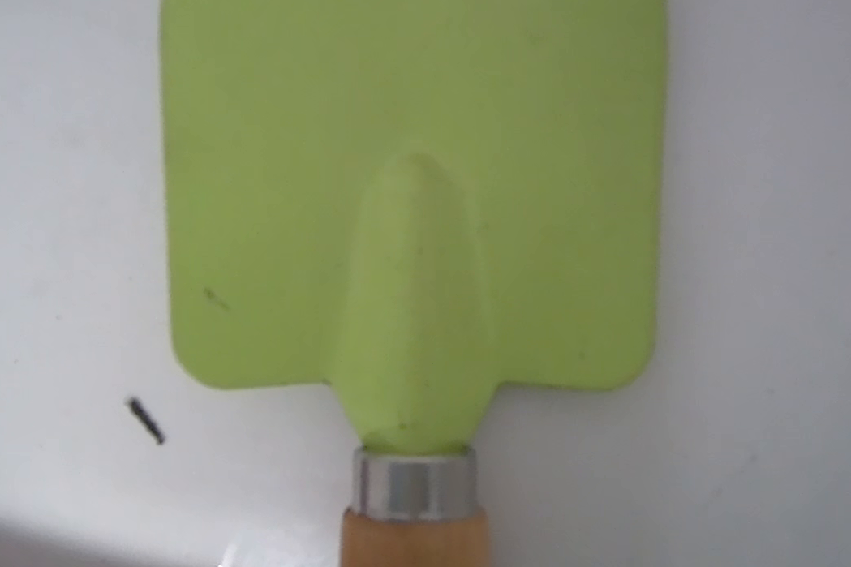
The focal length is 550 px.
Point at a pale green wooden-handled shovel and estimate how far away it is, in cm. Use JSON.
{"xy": [411, 124], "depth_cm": 7.9}
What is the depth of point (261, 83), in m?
0.081
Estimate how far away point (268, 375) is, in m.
0.083
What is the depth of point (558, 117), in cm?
7.8
